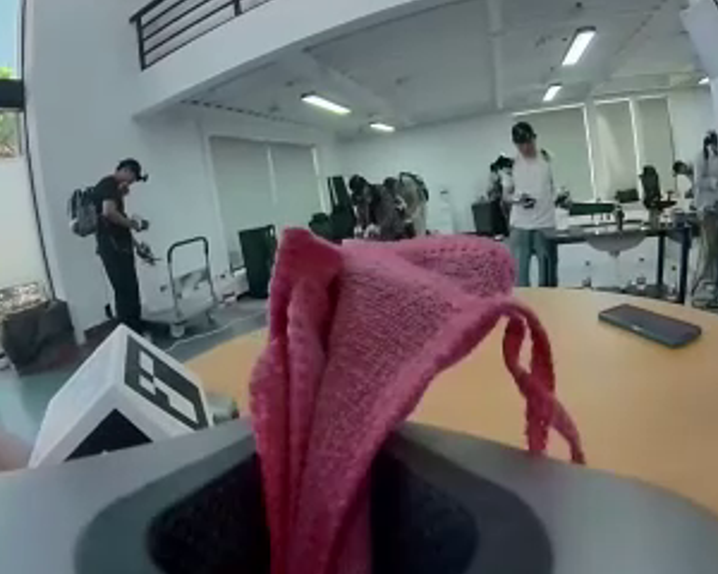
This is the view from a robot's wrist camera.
From where the picture was taken, the point at (240, 104) is about 3.81 m away.
The z-distance from the camera to the point at (262, 261) is 4.39 m.
The distance between the lens and the point at (372, 34) is 2.72 m.
